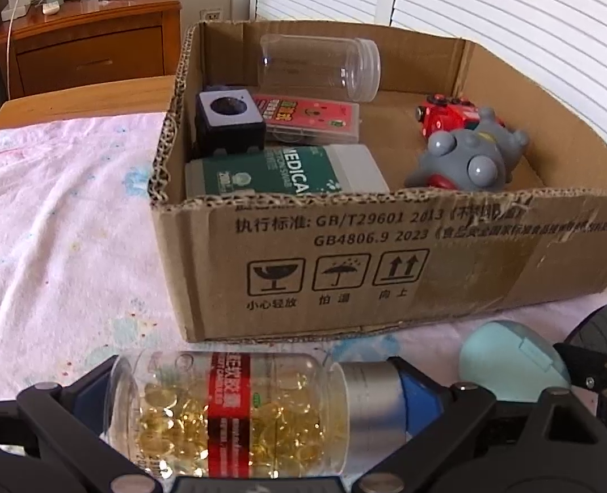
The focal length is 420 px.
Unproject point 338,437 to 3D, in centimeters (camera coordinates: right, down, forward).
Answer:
(1.1, 5.3, 10.9)

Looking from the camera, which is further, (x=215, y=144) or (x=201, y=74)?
(x=201, y=74)

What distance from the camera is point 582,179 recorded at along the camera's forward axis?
23.1 centimetres

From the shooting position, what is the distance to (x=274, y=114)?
271 millimetres

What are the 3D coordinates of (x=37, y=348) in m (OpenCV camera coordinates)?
(-0.119, 0.046, 0.159)

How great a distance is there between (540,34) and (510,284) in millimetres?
466

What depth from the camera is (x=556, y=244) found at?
0.557 ft

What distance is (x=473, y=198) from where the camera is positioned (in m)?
0.142

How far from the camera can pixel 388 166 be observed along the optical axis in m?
0.256

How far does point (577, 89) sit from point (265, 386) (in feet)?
1.787

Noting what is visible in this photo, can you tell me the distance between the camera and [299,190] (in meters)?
0.168

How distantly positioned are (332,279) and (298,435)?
63mm

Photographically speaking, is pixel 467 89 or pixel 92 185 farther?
pixel 467 89

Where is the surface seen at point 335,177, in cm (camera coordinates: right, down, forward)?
(1.4, -2.9, 17.6)

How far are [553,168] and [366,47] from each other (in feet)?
0.542

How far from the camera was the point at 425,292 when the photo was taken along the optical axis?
0.174 metres

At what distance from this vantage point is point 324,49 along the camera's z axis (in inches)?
11.81

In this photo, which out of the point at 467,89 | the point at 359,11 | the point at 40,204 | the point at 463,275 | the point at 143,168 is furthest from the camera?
the point at 359,11

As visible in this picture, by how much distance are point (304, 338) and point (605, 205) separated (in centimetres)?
15.4

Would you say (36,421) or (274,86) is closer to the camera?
(36,421)

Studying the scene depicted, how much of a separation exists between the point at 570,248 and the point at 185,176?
18.0cm

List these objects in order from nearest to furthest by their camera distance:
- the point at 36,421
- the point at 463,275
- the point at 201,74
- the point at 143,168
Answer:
1. the point at 36,421
2. the point at 463,275
3. the point at 143,168
4. the point at 201,74

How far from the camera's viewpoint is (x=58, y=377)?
151 mm
